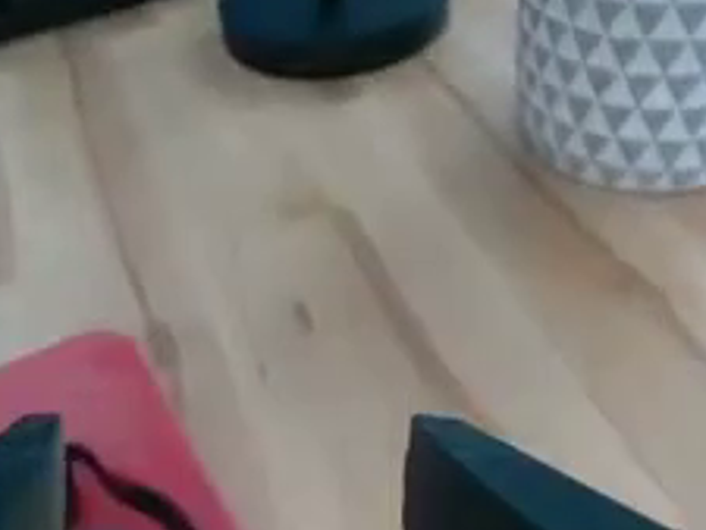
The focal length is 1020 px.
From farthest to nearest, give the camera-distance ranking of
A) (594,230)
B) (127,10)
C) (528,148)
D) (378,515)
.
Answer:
(127,10)
(528,148)
(594,230)
(378,515)

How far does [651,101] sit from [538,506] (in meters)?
0.437

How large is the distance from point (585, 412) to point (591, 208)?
13.3 cm

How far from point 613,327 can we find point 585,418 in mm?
54

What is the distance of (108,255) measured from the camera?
0.534 metres

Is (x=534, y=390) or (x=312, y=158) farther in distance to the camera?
(x=312, y=158)

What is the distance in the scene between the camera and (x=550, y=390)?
443 mm

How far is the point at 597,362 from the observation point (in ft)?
1.488

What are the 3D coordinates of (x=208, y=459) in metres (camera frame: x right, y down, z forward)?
(-0.061, 0.082, 0.425)

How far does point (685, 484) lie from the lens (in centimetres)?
40.5

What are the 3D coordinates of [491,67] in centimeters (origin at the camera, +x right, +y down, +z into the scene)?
(7.9, -11.8, 64.2)

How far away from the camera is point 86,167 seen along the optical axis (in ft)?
1.967

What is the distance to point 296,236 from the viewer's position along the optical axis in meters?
0.533

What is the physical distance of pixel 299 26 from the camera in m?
0.652

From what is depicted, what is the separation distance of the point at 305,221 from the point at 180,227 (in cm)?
6.7

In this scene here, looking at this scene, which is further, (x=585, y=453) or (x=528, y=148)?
(x=528, y=148)

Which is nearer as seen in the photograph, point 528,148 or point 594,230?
point 594,230

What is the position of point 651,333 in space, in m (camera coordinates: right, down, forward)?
(0.123, 0.030, 0.464)

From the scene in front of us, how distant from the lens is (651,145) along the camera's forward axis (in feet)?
1.675

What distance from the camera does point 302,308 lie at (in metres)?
0.491

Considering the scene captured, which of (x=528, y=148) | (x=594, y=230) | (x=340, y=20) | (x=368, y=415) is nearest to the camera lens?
(x=368, y=415)

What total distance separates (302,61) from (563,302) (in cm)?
24.8

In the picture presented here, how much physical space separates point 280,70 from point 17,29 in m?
0.228
